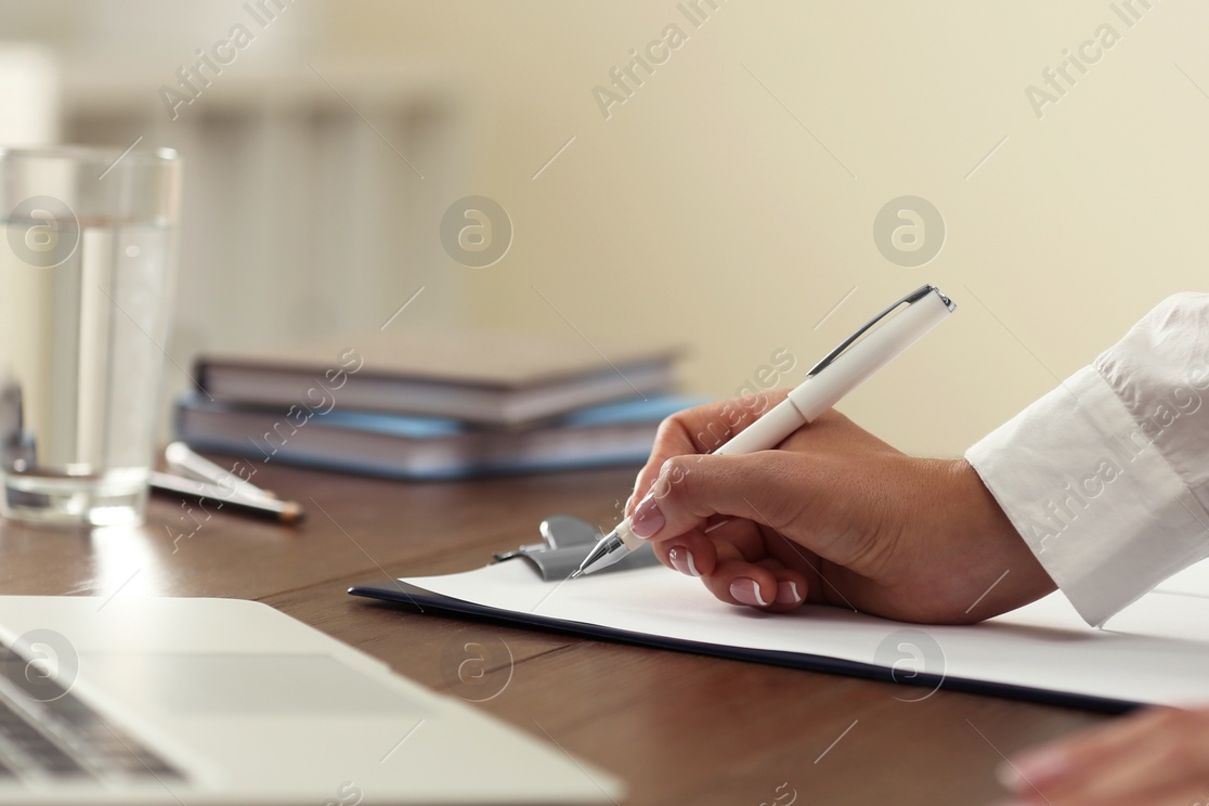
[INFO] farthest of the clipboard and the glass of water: the glass of water
